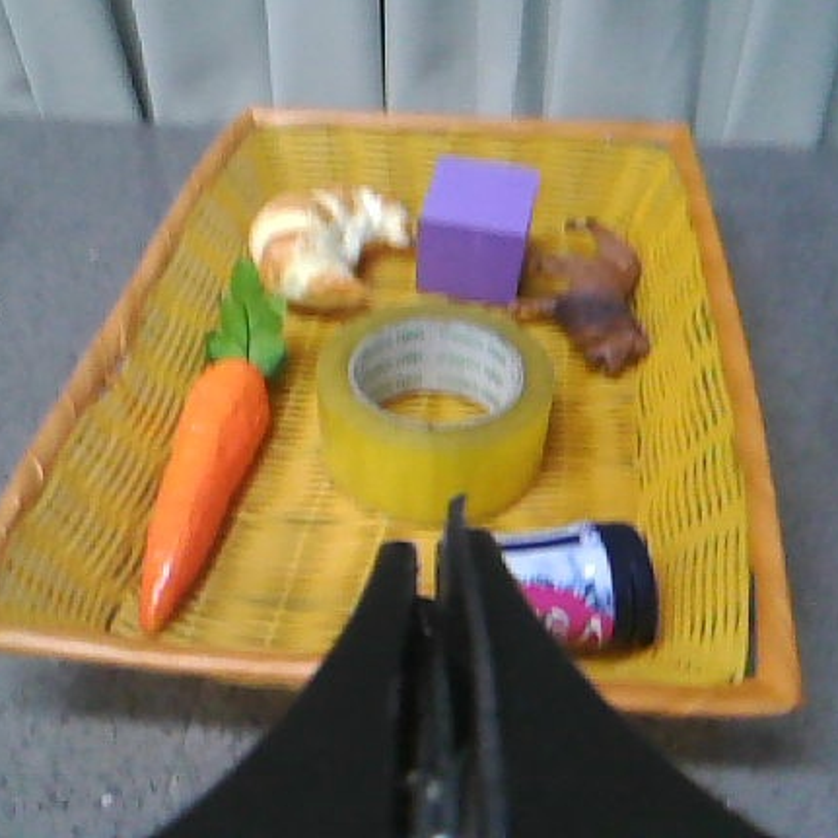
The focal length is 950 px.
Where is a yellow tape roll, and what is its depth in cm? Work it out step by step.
Position in the image: (399, 463)
Opposite edges: (319, 411), (549, 411)
Size in the image = 549 − 319 = 230 px
Physical size ≈ 10.1 cm
Depth = focal length × physical size / size in the image = 950 × 10.1 / 230 = 41.7 cm
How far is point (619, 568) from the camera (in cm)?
35.6
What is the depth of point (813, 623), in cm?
40.2
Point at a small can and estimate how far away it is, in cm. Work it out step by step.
Position in the image: (586, 576)
Opposite edges: (570, 524), (588, 649)
Size in the image = √((588 − 570)² + (649 − 524)²) = 126 px
Physical size ≈ 4.6 cm
Depth = focal length × physical size / size in the image = 950 × 4.6 / 126 = 34.7 cm
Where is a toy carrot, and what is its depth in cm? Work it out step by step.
Position in the image: (226, 411)
Opposite edges: (174, 437), (251, 464)
Size in the image = √((251 − 174)² + (464 − 437)²) = 82 px
Physical size ≈ 3.7 cm
Depth = focal length × physical size / size in the image = 950 × 3.7 / 82 = 42.9 cm
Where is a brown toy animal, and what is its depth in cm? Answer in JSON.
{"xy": [593, 308], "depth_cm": 50.4}
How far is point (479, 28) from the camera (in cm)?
69.3
